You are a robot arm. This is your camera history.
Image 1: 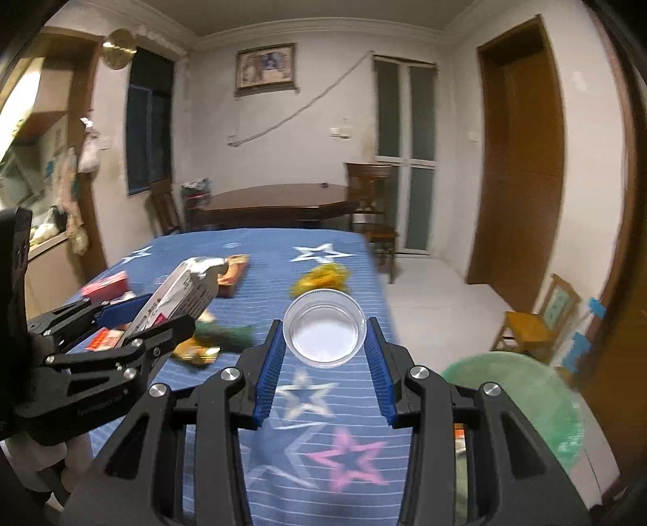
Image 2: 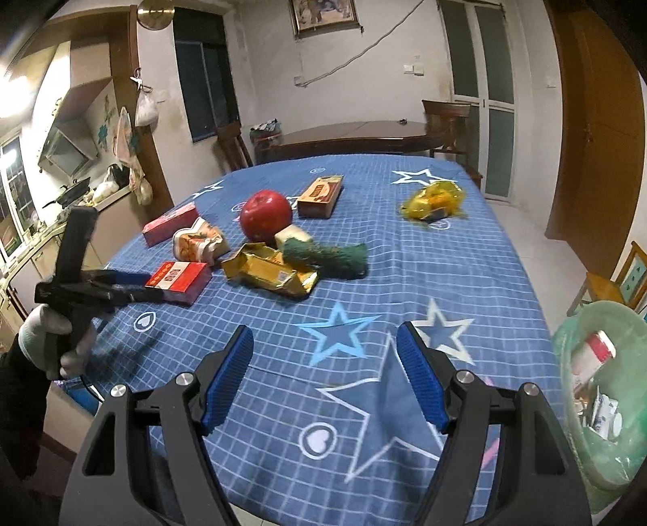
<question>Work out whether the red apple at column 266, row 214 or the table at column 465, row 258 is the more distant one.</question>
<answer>the red apple</answer>
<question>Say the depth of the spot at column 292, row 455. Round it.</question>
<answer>around 13 centimeters</answer>
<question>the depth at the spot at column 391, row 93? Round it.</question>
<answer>around 170 centimeters</answer>
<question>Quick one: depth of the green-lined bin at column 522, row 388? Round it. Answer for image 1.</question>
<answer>around 26 centimeters</answer>
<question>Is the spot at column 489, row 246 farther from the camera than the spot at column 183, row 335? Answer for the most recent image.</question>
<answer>yes</answer>
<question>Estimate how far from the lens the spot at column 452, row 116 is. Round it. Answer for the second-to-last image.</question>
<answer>around 188 centimeters</answer>
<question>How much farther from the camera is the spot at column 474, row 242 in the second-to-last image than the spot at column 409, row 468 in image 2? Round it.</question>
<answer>168 centimeters</answer>
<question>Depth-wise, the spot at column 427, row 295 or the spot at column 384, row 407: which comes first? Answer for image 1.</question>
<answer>the spot at column 384, row 407</answer>
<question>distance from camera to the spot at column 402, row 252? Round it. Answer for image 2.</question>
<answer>around 29 centimeters</answer>
